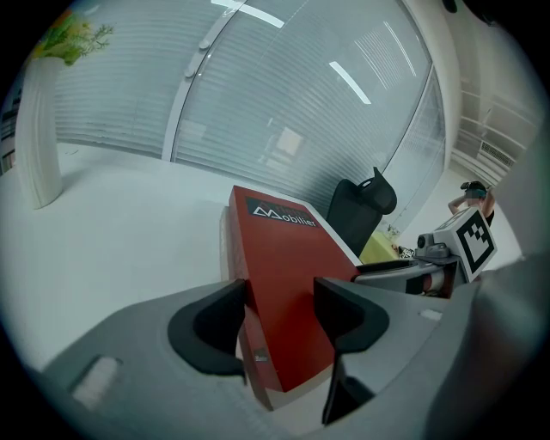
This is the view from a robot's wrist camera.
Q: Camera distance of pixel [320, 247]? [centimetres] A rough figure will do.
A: 14 centimetres.
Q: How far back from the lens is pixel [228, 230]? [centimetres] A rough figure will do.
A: 19 centimetres.
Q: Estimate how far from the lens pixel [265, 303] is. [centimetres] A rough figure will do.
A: 8 centimetres.
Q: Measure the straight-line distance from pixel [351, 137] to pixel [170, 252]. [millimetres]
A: 767 millimetres.
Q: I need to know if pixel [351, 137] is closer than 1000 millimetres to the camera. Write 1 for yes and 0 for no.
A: 1
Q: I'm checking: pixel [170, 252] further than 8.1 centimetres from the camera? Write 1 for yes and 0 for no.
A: 1
